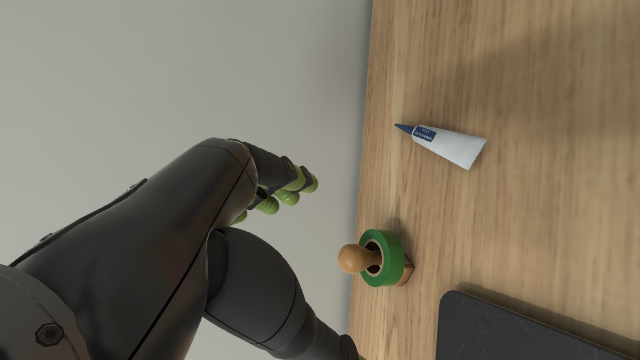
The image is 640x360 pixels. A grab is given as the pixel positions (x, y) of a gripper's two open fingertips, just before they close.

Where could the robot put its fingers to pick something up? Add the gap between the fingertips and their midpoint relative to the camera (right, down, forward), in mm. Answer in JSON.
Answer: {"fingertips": [[426, 157], [443, 116]], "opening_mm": 44, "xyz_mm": [117, -43, 325]}

